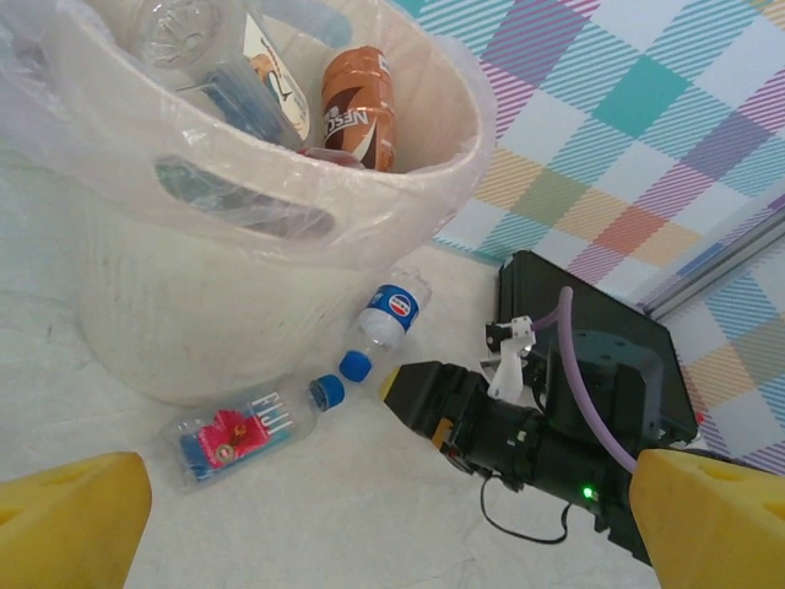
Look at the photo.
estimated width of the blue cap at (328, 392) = 3 centimeters
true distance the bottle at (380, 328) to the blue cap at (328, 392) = 10 centimeters
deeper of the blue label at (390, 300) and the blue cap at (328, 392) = the blue label
